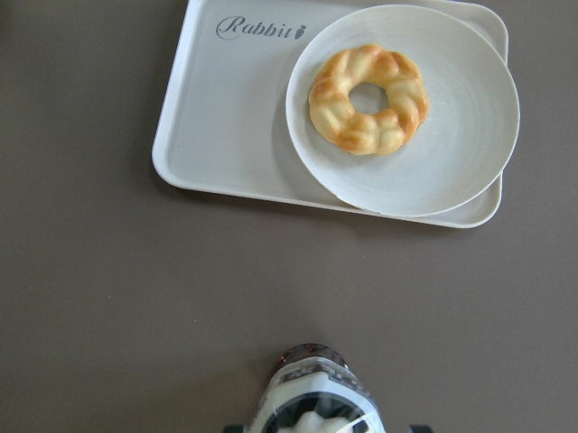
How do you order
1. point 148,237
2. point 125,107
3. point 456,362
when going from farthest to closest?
point 125,107 > point 148,237 > point 456,362

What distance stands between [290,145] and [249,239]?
0.094 meters

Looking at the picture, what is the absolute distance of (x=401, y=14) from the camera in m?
0.385

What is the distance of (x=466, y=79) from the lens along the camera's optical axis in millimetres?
384

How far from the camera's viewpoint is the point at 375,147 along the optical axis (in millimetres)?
355

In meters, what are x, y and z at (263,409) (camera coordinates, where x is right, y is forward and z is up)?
(-0.012, 0.186, -0.086)

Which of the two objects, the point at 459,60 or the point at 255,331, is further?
the point at 459,60

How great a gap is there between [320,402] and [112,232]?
268mm

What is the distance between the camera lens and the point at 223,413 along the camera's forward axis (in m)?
0.336

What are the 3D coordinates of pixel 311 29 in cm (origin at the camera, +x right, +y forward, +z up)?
(2.1, 41.0, 18.3)

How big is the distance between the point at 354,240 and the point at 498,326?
0.452 ft

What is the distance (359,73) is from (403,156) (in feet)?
0.274

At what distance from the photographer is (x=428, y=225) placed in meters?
0.367

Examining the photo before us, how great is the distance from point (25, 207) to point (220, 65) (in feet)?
0.731

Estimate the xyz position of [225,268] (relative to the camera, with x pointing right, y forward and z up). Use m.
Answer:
(-0.056, 0.362, -0.046)

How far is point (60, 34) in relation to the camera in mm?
417

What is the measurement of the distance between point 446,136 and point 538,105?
0.315 feet

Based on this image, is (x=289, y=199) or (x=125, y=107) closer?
(x=289, y=199)

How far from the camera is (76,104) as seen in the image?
0.399m

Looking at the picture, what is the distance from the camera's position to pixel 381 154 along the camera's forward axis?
0.362 m

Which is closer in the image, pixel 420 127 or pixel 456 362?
pixel 456 362

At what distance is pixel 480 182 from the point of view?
35.4cm

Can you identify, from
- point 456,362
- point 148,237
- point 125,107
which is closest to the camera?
point 456,362
